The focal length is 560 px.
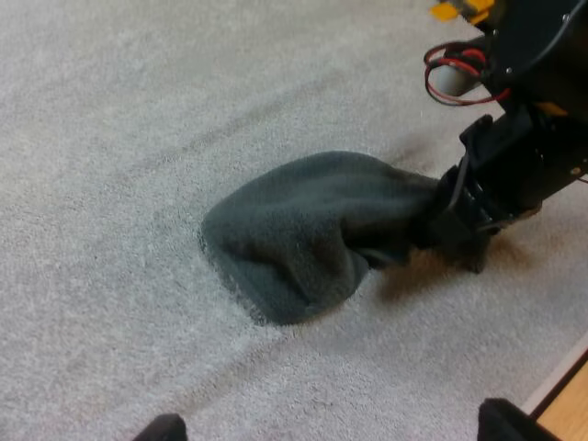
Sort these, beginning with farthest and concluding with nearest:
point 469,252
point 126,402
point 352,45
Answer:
point 352,45
point 469,252
point 126,402

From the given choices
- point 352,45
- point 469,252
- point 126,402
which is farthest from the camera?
point 352,45

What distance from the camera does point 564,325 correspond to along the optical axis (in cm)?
40.4

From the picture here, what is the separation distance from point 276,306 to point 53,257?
14.4cm

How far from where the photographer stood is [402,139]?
488 mm

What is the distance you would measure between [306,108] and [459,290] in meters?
0.202

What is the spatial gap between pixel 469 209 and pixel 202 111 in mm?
233

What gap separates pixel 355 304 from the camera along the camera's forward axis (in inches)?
14.96

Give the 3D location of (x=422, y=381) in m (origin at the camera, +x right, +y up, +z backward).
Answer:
(0.074, -0.096, -0.355)

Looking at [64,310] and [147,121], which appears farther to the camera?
[147,121]

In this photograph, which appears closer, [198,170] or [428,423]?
[428,423]

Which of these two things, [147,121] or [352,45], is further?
[352,45]

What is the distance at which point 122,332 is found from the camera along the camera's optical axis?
33.6cm

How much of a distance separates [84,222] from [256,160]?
0.136m

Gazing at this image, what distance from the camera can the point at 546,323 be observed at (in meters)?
0.402

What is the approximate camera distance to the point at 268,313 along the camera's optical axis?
1.184 feet

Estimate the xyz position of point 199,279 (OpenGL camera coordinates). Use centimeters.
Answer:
(-6.9, -3.3, -36.8)

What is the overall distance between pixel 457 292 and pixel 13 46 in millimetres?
402

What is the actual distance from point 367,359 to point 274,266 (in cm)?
8.5

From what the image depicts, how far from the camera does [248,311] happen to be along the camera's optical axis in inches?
14.19

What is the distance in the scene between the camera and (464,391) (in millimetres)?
357

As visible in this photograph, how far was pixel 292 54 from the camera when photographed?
1.721ft

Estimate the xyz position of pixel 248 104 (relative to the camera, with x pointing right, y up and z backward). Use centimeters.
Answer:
(-4.8, 10.6, -47.4)
